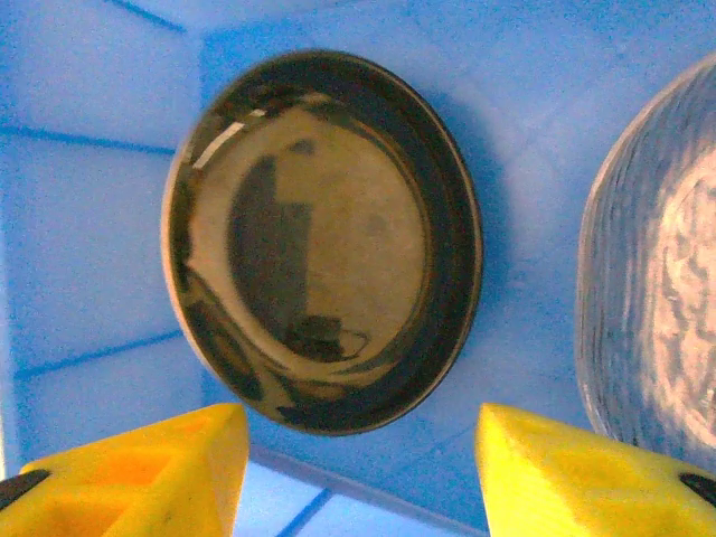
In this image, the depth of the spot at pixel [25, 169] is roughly 167 millimetres.
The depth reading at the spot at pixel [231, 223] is 193 millimetres.
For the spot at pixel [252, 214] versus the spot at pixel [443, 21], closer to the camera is the spot at pixel [443, 21].
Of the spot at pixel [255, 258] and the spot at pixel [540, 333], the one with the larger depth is the spot at pixel [255, 258].
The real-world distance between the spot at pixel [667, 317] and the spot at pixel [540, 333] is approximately 39 millimetres.
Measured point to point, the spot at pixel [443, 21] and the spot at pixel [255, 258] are 120 millimetres apart.
